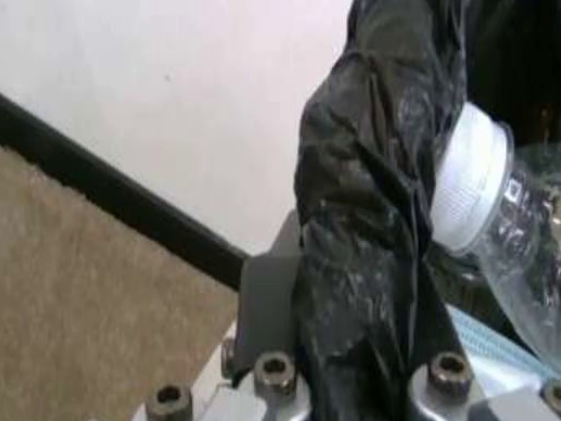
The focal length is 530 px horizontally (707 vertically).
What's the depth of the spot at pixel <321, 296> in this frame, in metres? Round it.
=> 0.11
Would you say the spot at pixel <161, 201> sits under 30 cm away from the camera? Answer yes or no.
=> No
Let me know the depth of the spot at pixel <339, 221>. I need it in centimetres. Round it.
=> 11
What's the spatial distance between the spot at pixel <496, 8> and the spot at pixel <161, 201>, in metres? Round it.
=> 0.52
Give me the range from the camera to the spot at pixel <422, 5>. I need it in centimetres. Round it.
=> 12
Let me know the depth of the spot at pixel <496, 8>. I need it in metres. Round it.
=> 0.15
